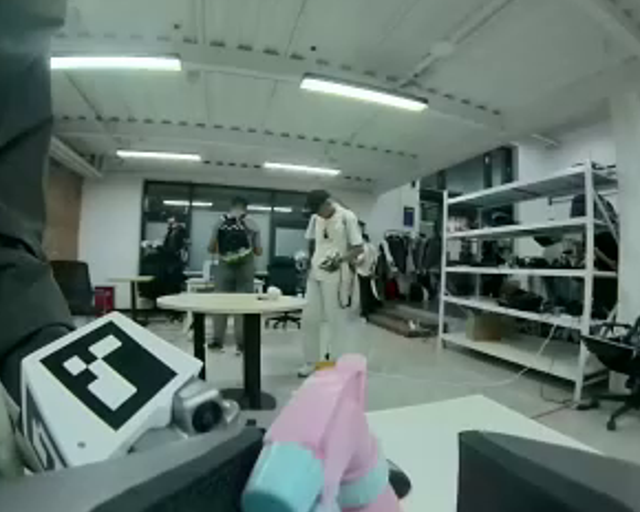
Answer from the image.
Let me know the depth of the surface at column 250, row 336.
about 214.1 cm

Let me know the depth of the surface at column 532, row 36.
about 207.4 cm

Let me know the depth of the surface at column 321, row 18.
about 229.0 cm

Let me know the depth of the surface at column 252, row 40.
about 259.1 cm

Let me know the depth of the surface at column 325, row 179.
about 572.1 cm

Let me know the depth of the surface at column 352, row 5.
about 212.9 cm

